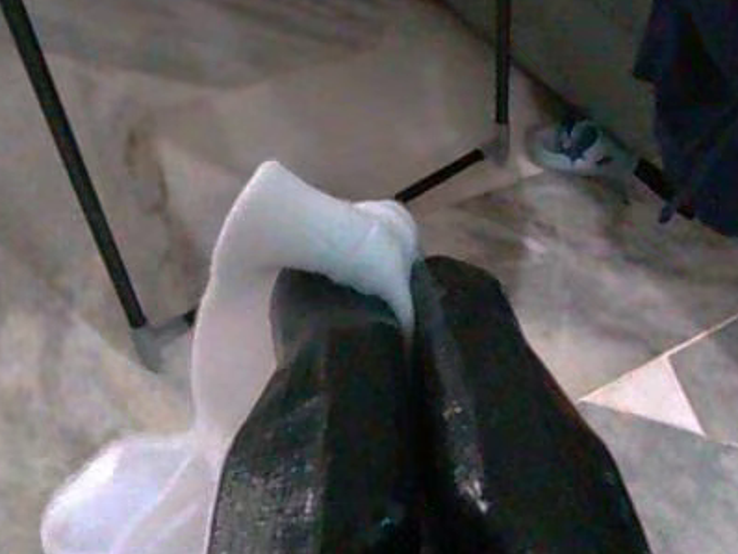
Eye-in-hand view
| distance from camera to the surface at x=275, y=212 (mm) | 87 |
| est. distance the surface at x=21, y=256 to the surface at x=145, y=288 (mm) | 142 |
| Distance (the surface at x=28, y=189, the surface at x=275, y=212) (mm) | 866 |
